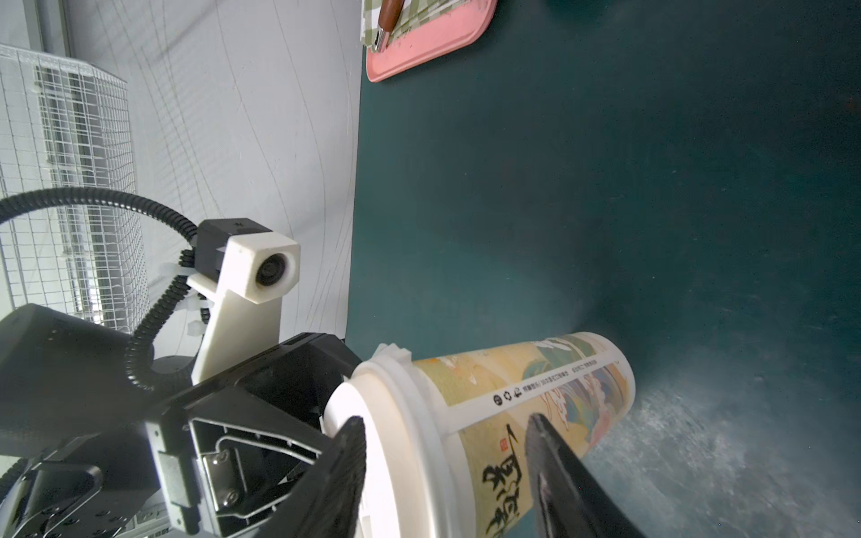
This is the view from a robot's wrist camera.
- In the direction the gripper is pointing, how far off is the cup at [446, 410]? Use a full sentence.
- Looking down the gripper's axis, the fingertips are behind the cup at [446, 410] by 20 mm.
